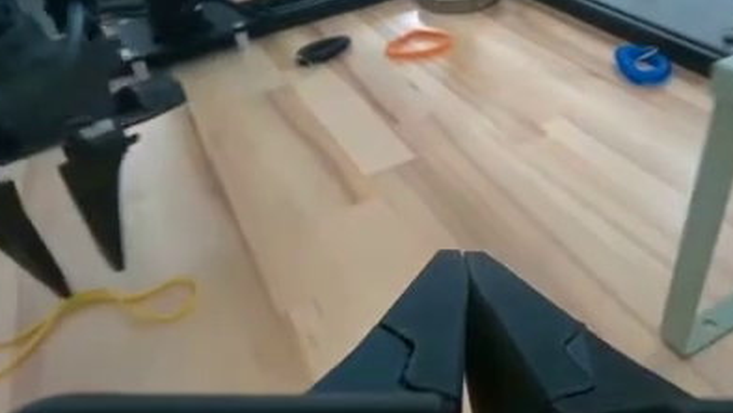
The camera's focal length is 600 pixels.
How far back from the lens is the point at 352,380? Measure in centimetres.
6 cm
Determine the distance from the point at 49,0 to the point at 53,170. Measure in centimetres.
65 cm
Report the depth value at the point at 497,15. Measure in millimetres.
630 mm
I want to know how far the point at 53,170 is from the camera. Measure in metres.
0.51 m
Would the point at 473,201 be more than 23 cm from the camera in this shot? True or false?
True
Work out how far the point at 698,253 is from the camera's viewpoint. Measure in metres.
0.24 m
